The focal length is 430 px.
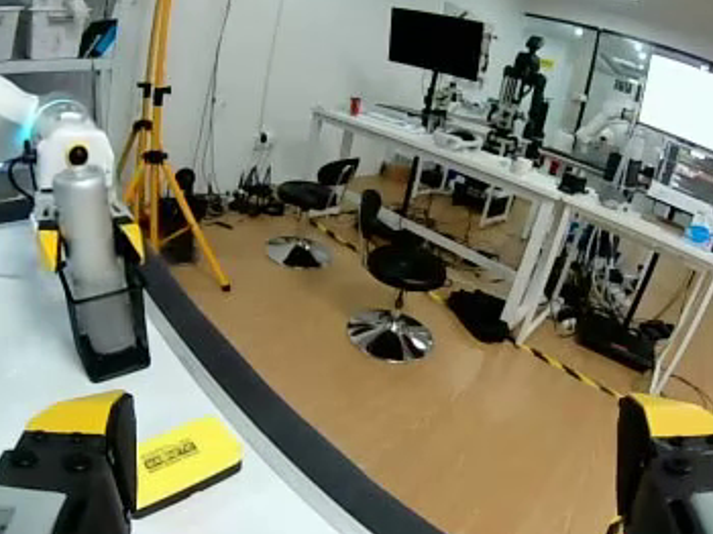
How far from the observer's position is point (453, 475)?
1.233 metres

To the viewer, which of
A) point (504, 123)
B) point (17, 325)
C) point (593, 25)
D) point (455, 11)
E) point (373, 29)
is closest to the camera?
point (17, 325)

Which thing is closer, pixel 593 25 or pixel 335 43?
pixel 335 43

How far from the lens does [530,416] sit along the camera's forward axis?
1.500m

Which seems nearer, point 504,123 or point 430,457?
point 430,457

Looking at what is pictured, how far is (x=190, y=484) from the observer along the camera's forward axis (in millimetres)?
274

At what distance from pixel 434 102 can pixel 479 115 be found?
1.475 feet

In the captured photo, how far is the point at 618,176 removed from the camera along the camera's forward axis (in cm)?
232.2

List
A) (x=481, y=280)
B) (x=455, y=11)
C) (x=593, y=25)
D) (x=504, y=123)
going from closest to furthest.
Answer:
(x=481, y=280), (x=504, y=123), (x=455, y=11), (x=593, y=25)

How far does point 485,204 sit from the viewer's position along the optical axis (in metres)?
3.333

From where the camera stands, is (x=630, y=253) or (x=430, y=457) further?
(x=630, y=253)

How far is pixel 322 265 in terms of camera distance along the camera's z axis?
7.704 feet

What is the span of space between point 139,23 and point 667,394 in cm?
344.8

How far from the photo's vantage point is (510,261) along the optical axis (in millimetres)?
2819

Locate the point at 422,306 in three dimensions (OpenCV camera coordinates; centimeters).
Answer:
(33.0, 20.2, 214.0)

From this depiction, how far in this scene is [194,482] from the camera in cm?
27.7

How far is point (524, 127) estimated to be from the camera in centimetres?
355.8

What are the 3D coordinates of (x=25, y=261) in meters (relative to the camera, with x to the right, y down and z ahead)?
(-0.474, 0.009, 0.482)

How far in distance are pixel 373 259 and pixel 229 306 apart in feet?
2.285

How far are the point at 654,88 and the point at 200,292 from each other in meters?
2.316

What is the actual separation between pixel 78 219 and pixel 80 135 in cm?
11.3

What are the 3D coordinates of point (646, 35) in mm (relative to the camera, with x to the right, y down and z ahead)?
(3665, -2807, 3903)

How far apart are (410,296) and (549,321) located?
785 millimetres
